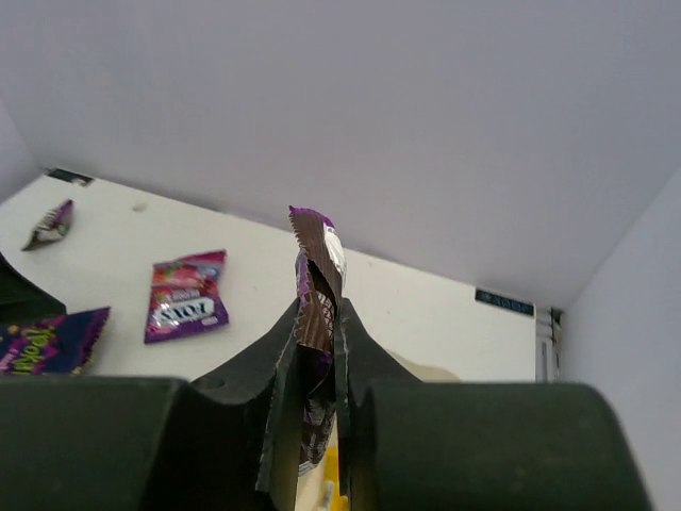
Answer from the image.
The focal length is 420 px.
nearer of the surface at (x=643, y=303) and the surface at (x=474, y=386) - The surface at (x=474, y=386).
z offset the surface at (x=146, y=270) from the surface at (x=564, y=35) - 28.1 centimeters.
the surface at (x=16, y=282) compared to the surface at (x=434, y=225), nearer - The surface at (x=16, y=282).
